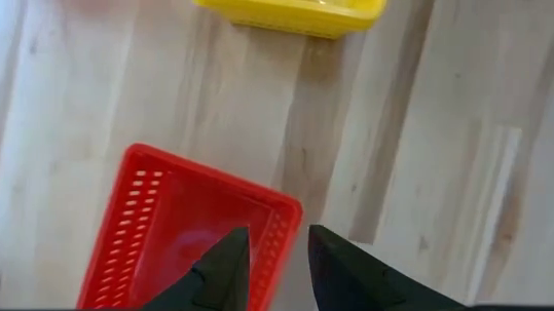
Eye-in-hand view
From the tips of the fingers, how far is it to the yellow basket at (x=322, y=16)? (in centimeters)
15.5
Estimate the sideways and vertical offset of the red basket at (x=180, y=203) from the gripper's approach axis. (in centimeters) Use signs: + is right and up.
[-6.7, -4.7]
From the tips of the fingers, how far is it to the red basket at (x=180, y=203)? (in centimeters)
16.5
